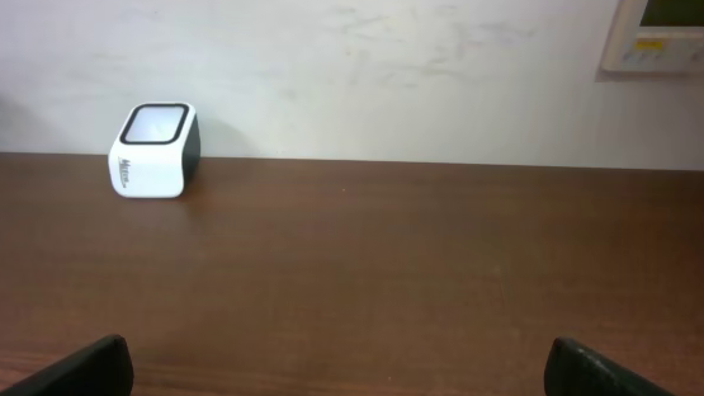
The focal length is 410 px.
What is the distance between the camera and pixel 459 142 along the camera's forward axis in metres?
0.612

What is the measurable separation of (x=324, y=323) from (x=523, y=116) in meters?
0.427

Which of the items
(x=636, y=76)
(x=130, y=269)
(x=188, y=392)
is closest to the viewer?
(x=188, y=392)

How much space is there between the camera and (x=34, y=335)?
1.022ft

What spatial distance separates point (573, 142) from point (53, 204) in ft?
2.316

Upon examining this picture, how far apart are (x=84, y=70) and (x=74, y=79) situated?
0.023m

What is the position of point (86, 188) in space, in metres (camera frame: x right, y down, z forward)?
(-0.354, -0.013, 0.531)

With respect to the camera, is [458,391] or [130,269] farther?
[130,269]

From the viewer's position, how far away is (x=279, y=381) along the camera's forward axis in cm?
28.6

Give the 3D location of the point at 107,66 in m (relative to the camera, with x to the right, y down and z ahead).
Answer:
(-0.345, -0.185, 0.565)

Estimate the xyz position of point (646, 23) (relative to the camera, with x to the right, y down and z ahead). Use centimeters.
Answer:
(36.4, -21.6, 52.7)

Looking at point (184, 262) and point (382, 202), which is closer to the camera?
point (184, 262)

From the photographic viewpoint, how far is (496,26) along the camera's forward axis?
53.6 cm

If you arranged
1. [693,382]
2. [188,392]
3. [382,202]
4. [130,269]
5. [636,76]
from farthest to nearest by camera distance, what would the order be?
[636,76]
[382,202]
[130,269]
[693,382]
[188,392]

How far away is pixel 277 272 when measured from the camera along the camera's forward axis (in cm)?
39.2

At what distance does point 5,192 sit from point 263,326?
1.436 ft

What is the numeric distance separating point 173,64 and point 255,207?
0.244 meters

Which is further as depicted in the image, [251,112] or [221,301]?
[251,112]

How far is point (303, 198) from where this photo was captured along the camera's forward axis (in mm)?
523

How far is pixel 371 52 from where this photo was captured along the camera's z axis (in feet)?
1.814

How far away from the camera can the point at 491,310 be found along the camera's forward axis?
0.357m

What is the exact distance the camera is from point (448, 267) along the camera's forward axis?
1.337 ft

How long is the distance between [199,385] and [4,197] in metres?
0.428
